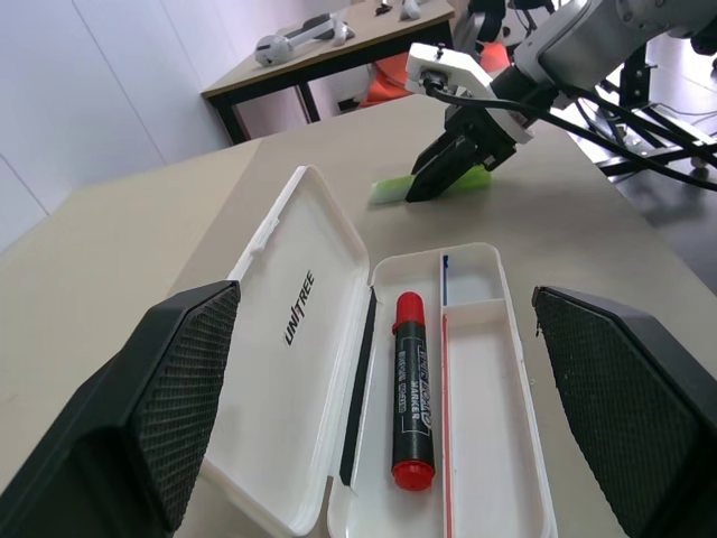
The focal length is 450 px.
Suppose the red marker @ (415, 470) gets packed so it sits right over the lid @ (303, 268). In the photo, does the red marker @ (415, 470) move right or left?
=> left
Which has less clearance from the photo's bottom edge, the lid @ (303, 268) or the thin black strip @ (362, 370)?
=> the thin black strip
